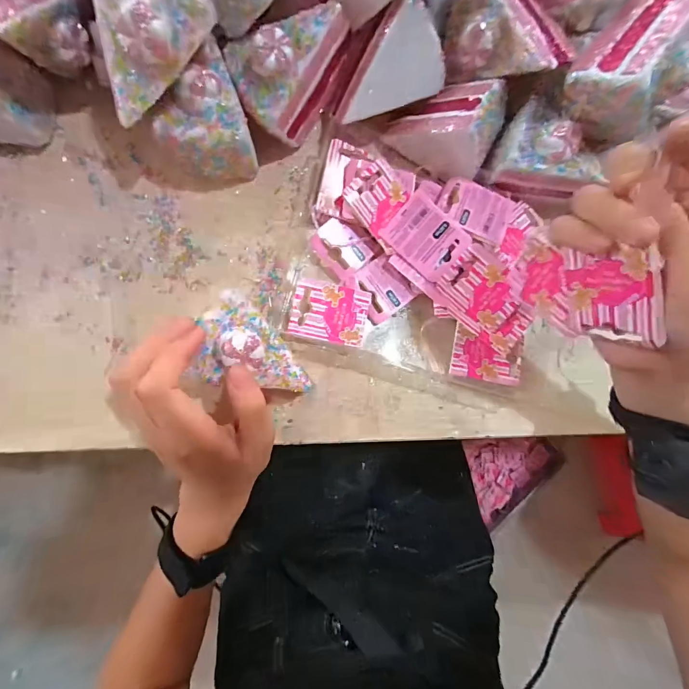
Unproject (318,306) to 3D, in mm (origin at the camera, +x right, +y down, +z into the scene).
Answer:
(-20, -30, 272)

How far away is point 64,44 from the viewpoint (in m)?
0.237

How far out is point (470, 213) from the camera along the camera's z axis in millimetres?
280

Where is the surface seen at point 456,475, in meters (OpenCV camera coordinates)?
(0.133, 0.156, 0.420)

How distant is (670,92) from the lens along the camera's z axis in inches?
9.04

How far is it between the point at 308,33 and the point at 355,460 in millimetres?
359

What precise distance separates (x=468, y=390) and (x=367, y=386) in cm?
8.4

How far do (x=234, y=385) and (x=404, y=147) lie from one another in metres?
0.240

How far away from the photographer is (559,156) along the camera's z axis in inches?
10.33

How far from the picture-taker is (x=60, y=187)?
0.272 metres

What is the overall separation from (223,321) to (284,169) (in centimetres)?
15.1

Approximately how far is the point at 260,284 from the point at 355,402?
122 mm

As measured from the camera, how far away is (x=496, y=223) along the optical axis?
0.921ft

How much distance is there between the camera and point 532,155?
0.266 metres

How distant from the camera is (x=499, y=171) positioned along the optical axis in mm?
278

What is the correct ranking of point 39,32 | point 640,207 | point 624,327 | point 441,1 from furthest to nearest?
1. point 441,1
2. point 39,32
3. point 624,327
4. point 640,207

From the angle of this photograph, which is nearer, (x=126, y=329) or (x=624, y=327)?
(x=624, y=327)

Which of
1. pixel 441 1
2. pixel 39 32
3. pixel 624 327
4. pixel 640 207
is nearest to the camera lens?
pixel 640 207

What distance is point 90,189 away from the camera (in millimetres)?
276

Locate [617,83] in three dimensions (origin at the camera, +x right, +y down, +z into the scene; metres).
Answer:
(0.173, -0.166, 0.224)

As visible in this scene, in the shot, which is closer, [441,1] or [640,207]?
[640,207]

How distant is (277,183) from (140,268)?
0.129 meters

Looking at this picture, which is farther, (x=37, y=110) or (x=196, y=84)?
(x=37, y=110)
